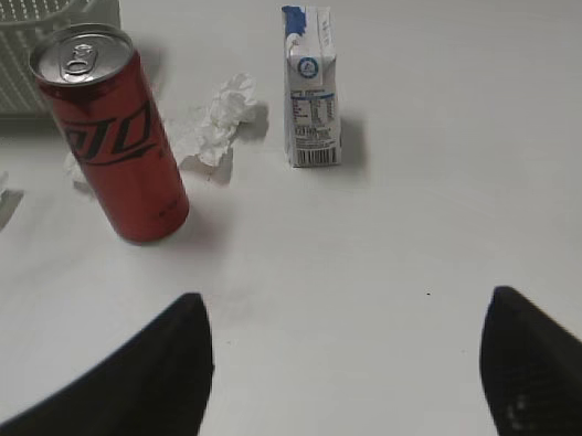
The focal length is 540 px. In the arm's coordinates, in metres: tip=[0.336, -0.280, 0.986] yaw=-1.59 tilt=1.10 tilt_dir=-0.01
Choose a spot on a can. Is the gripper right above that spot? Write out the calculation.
Can: pixel (86, 67)
Where the gripper would land: below the picture
Offset right in the picture ≈ -0.134 m
Offset up in the picture ≈ 0.184 m
Picture right, in the arm's axes = (cos(yaw), sin(yaw)) = (cos(-1.59), sin(-1.59)) = (-0.019, -1.000)
Picture up, in the arm's axes = (-sin(yaw), cos(yaw)) = (1.000, -0.019)
Move = offset right · picture right + offset up · picture up = -0.134 · (-0.019, -1.000) + 0.184 · (1.000, -0.019) = (0.187, 0.131) m
Goal = tip + move = (0.336, -0.280) + (0.187, 0.131) = (0.523, -0.149) m
Distance to move = √(0.187² + 0.131²) = 0.228 m
Lined up (within 0.02 m)? 0.228 ≥ 0.02, so no
